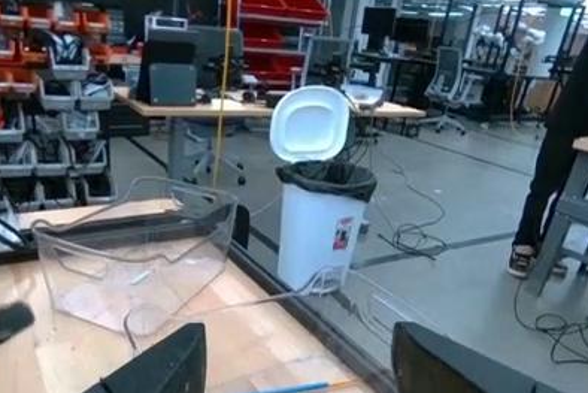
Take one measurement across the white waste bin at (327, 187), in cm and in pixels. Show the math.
Real size ≈ 41.3 cm
Edges: (283, 191), (374, 186)
Size in the image = √((374 - 283)² + (191 - 186)²) = 91 px
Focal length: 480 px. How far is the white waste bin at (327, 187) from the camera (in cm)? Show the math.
Distance = focal length × real size / size in the image = 480 × 41.3 / 91 = 217.8 cm
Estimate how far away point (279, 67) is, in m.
5.002
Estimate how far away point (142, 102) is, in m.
2.333
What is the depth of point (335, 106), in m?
2.325
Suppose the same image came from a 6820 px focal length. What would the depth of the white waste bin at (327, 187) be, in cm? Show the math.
Distance = focal length × real size / size in the image = 6820 × 41.3 / 91 = 3095.2 cm
